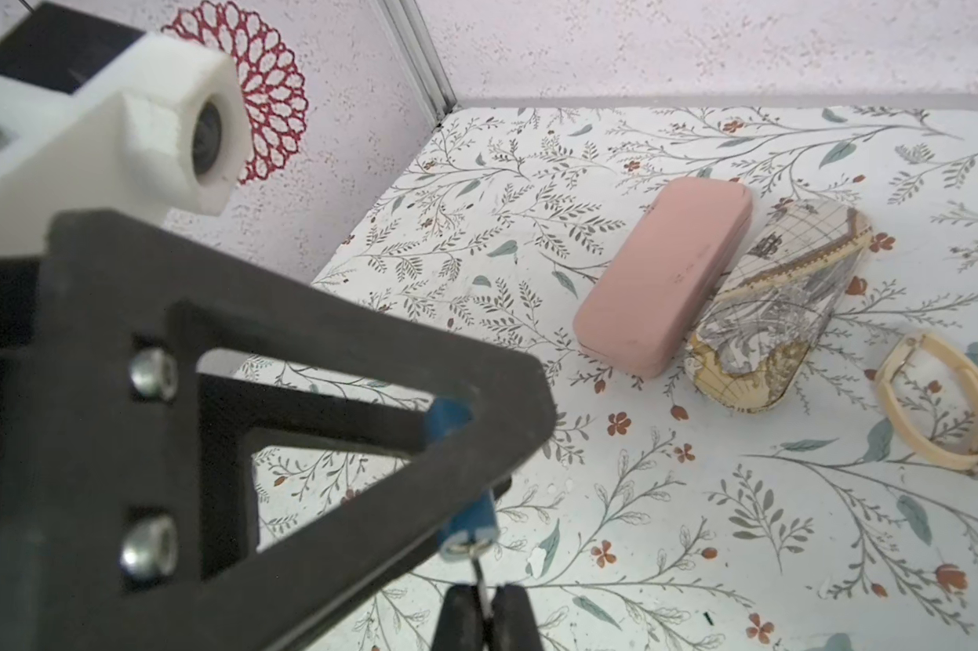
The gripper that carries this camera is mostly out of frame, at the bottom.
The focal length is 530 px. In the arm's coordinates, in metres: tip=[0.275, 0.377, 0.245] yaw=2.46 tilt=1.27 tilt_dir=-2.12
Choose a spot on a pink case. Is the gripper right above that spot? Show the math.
Pink case: pixel (637, 314)
Going straight down, the gripper lands at: (482, 616)
Offset right in the image ≈ 0.035 m
Offset up in the image ≈ 0.224 m
Image right, in the arm's axes = (cos(yaw), sin(yaw)) = (cos(2.46), sin(2.46)) = (-0.777, 0.630)
Image up, in the arm's axes = (-sin(yaw), cos(yaw)) = (-0.630, -0.777)
Move = offset right * image right + offset up * image up = 0.035 * (-0.777, 0.630) + 0.224 * (-0.630, -0.777) = (-0.168, -0.152) m
New position = tip + move = (0.275, 0.377) + (-0.168, -0.152) = (0.107, 0.225) m
Distance to move = sqrt((-0.168)^2 + (-0.152)^2) = 0.227 m
Lined up (within 0.02 m)? 0.227 >= 0.02, so no
